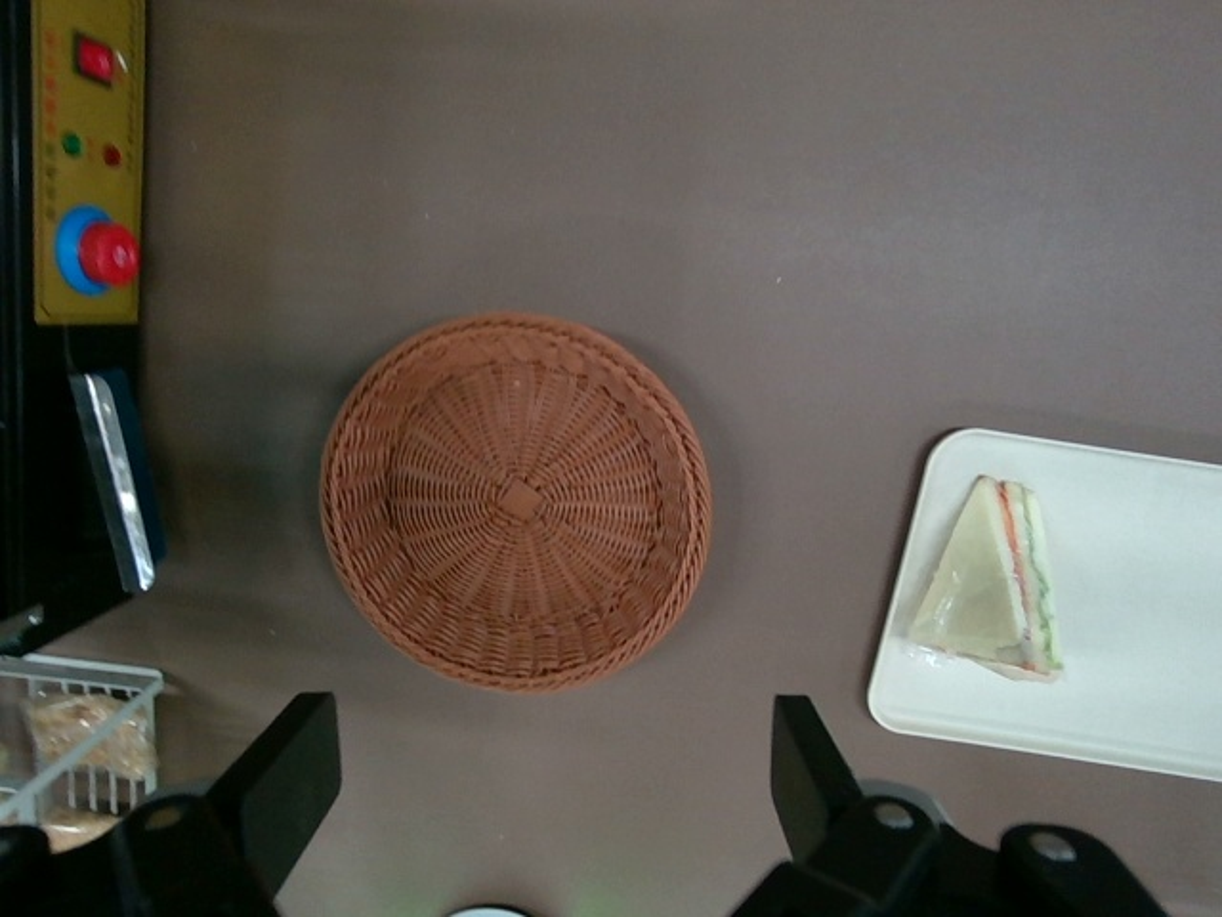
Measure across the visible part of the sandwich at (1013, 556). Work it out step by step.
True size: about 14.0 cm
Endpoints: (979, 664), (1034, 495)
Apparent size = sqrt((1034 - 979)^2 + (664 - 495)^2) = 178 px
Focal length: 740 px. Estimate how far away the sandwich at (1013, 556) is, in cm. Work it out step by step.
Depth = focal length * true size / apparent size = 740 * 14.0 / 178 = 58.2 cm
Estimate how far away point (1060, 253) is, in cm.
53.2
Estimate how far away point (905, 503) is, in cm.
58.4
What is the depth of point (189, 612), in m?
0.64
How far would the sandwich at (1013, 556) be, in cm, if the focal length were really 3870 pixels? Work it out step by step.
Depth = focal length * true size / apparent size = 3870 * 14.0 / 178 = 304.4 cm
